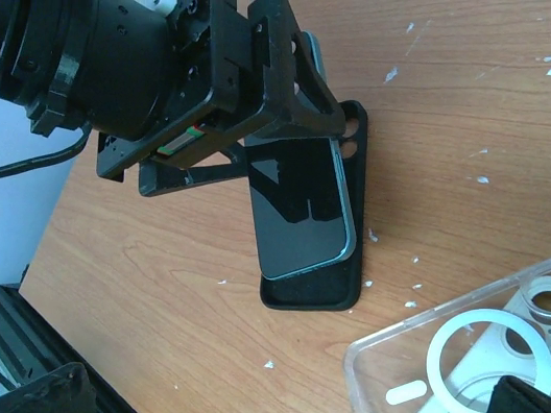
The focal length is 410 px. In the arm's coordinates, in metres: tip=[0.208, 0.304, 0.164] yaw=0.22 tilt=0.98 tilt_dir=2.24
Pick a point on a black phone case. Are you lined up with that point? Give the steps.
Black phone case: pixel (332, 287)
Going straight down, the gripper lands at: (447, 394)
Offset right in the image ≈ -0.068 m
Offset up in the image ≈ 0.068 m
Image right, in the arm's axes = (cos(yaw), sin(yaw)) = (cos(0.22), sin(0.22)) = (0.976, 0.218)
Image up, in the arm's axes = (-sin(yaw), cos(yaw)) = (-0.218, 0.976)
Move = offset right × image right + offset up × image up = -0.068 × (0.976, 0.218) + 0.068 × (-0.218, 0.976) = (-0.081, 0.052) m
Goal = tip + move = (0.208, 0.304) + (-0.081, 0.052) = (0.127, 0.356) m
Distance to move = √((-0.081)² + 0.052²) = 0.096 m
Lined up (within 0.02 m)? 0.096 ≥ 0.02, so no
